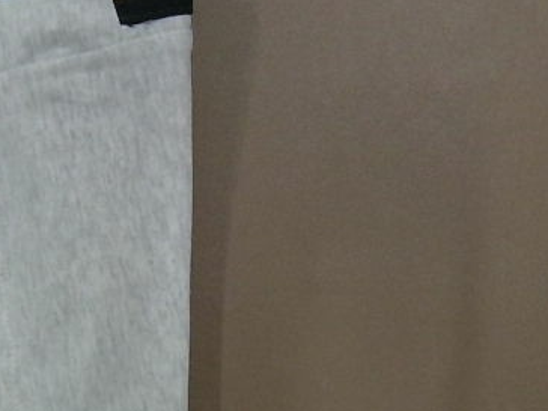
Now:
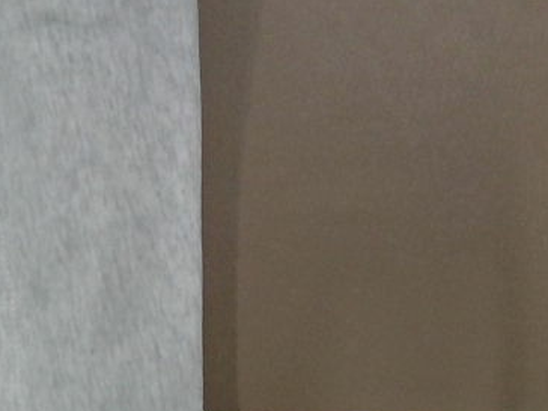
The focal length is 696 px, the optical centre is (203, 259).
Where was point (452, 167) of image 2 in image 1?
[423, 245]
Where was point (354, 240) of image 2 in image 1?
[332, 309]
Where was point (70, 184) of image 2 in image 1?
[68, 249]
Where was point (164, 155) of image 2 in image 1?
[157, 227]
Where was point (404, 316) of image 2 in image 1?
[376, 382]
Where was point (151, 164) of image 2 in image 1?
[144, 235]
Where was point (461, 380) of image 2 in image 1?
out of view
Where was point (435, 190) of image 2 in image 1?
[408, 265]
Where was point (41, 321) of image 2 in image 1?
[38, 378]
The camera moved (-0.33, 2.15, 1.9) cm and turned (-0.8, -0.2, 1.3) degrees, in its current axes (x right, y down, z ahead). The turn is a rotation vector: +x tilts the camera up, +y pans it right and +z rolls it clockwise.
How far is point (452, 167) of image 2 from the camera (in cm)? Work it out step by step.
In image 1: (423, 245)
Lens distortion: small
Corrected for the turn = (423, 245) rotated by (0.8, 0.2, -1.3) degrees = (425, 230)
Shift in y = 230 - 167 = 63 px
Pixels from centre = 230 - 259 = -29 px
Depth = (focal length * move down - pixels from centre * move ahead) / shift = (696 * 2.15 - (-29) * 1.9) / 63 = (1496.4 - (-55.1)) / 63 = 1551.5 / 63 = 24.6 cm
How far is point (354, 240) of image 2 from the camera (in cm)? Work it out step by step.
In image 1: (332, 309)
Lens distortion: small
Corrected for the turn = (332, 309) rotated by (0.8, 0.2, -1.3) degrees = (335, 296)
Shift in y = 296 - 240 = 56 px
Pixels from centre = 296 - 259 = 37 px
Depth = (focal length * move down - pixels from centre * move ahead) / shift = (696 * 2.15 - 37 * 1.9) / 56 = (1496.4 - 70.3) / 56 = 1426.1 / 56 = 25.5 cm
